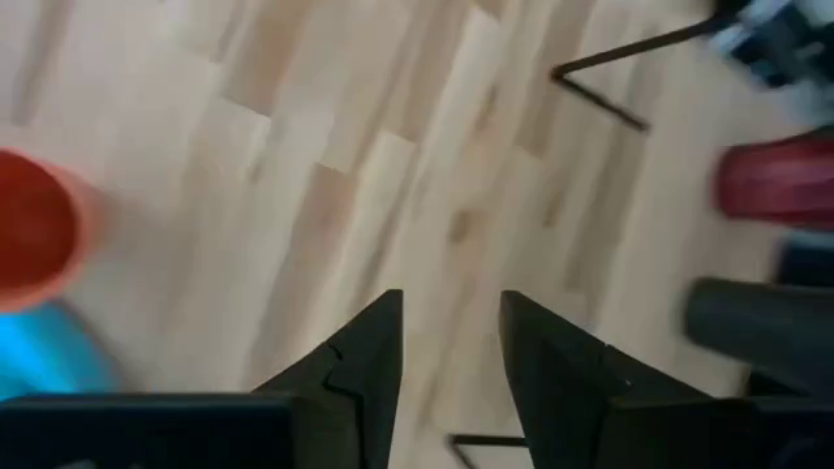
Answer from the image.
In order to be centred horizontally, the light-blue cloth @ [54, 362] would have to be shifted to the right.
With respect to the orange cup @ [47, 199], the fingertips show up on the right side of the frame.
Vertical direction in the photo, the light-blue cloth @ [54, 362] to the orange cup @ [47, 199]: up.
